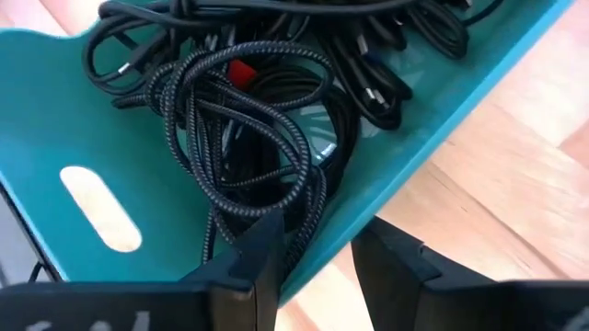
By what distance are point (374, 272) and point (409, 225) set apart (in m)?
0.11

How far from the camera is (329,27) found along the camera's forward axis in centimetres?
16.6

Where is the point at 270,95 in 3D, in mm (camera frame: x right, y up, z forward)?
(-13, 43, 180)

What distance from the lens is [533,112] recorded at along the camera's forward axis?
0.16 m

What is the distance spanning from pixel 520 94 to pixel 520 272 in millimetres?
98

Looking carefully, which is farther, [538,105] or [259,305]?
[538,105]

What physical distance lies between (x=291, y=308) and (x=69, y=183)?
0.894 feet

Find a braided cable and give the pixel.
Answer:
(238, 146)

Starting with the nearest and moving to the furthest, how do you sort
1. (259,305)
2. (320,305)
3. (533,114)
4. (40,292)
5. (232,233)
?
(40,292), (259,305), (232,233), (533,114), (320,305)

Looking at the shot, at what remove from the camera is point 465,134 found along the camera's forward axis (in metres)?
0.17

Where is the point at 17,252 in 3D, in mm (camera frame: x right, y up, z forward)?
(-325, -102, 350)

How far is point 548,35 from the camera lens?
0.515 ft

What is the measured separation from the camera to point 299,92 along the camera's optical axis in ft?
0.58

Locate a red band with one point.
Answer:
(241,71)

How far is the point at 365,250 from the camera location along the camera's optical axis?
92 millimetres

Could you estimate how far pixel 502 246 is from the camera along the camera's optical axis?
0.16 metres

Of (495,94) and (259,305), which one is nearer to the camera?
(259,305)

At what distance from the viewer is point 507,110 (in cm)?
16.4

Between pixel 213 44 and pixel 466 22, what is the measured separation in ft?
0.44
